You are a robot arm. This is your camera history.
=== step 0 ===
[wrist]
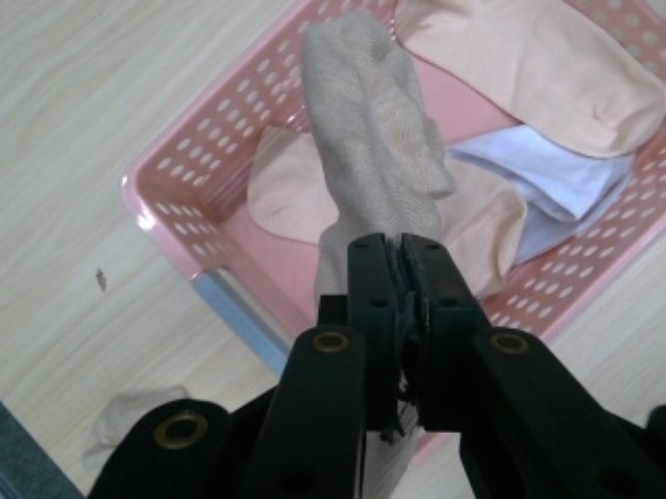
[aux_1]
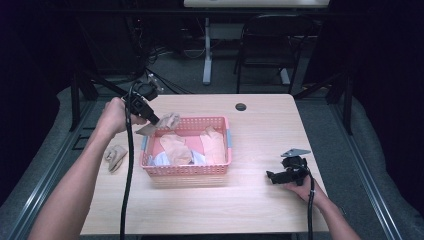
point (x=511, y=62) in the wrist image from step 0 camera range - 29.8 centimetres
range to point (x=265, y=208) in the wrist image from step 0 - 30.7 centimetres
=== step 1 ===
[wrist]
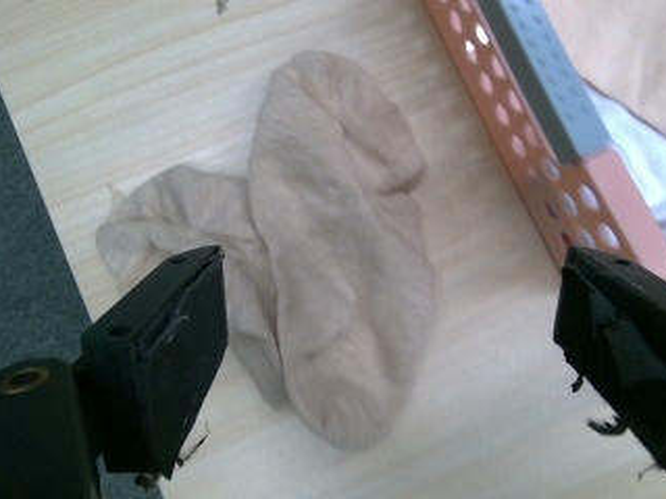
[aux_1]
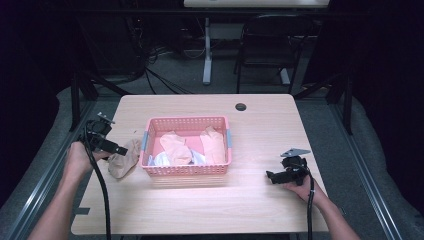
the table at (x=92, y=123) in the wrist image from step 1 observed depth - 21.7 centimetres
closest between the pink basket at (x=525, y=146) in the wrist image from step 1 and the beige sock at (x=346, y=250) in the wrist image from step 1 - The pink basket
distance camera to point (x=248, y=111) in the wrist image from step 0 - 27.4 centimetres
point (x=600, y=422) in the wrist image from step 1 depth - 20.4 centimetres
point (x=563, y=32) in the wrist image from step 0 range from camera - 29.2 centimetres
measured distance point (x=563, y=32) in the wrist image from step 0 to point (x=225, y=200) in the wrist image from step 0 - 25.3 centimetres
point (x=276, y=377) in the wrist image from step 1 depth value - 20.7 centimetres
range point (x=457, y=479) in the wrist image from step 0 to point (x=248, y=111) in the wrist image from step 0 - 27.9 centimetres
